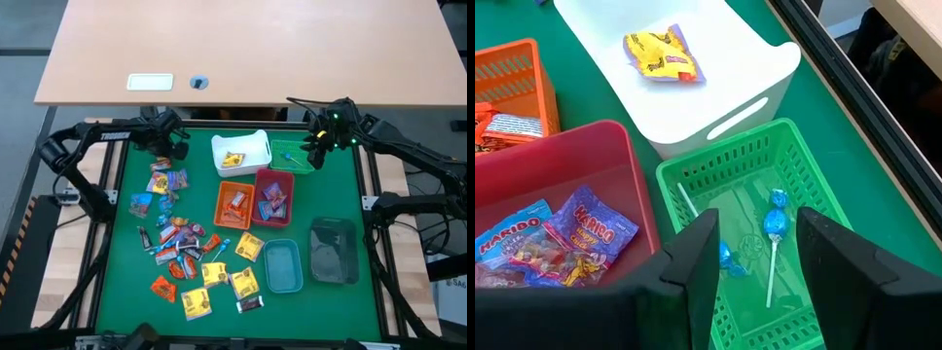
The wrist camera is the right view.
- pixel (665, 26) distance from the green slotted bin @ (810, 195): 9.4 inches
- deeper of pixel (870, 197) and pixel (590, 87): pixel (590, 87)
- measured depth of the green slotted bin @ (810, 195): 9.6 inches
- pixel (645, 176) distance from lens: 11.7 inches
